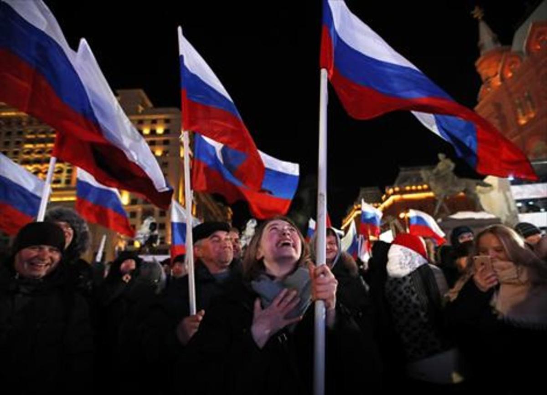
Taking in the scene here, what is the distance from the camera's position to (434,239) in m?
14.4

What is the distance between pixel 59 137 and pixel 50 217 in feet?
3.65

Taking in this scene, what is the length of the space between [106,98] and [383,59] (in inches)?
116

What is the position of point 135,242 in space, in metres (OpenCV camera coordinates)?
(-23.38, 7.59, 61.91)

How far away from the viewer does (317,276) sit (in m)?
2.36

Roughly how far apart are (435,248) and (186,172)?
8.48 meters

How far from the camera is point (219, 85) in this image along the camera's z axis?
4.64 m

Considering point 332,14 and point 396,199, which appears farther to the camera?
point 396,199

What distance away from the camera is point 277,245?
290 cm

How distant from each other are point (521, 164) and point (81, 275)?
4.61 m

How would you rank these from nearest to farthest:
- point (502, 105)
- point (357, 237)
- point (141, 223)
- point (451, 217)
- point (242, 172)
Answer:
point (242, 172) < point (357, 237) < point (451, 217) < point (502, 105) < point (141, 223)

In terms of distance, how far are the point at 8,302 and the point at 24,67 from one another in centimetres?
213

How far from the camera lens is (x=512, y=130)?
5216 centimetres

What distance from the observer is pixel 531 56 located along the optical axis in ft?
158

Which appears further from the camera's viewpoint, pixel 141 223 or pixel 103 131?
pixel 141 223

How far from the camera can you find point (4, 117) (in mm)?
43938

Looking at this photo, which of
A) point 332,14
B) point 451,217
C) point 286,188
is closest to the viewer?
point 332,14

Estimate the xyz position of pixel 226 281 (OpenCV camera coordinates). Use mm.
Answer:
(-508, 909, 3980)

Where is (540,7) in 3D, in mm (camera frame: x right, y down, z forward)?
(39248, -28005, 53781)

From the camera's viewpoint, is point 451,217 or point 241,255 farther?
point 451,217

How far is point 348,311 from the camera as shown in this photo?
2541 millimetres

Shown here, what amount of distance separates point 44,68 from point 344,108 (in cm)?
297

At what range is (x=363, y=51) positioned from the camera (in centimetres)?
368
